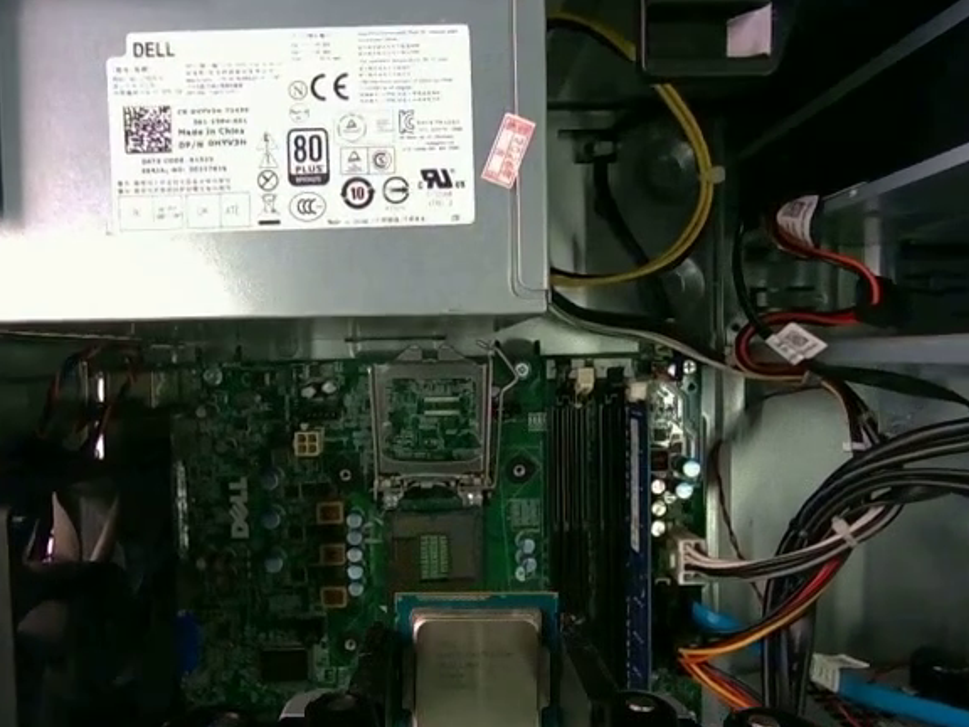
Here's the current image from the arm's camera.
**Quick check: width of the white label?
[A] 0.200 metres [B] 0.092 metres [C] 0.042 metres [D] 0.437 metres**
C

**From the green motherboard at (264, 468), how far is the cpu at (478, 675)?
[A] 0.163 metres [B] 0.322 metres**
A

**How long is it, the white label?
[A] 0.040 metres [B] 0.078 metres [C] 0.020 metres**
B

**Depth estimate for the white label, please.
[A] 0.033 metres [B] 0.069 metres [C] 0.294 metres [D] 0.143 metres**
D

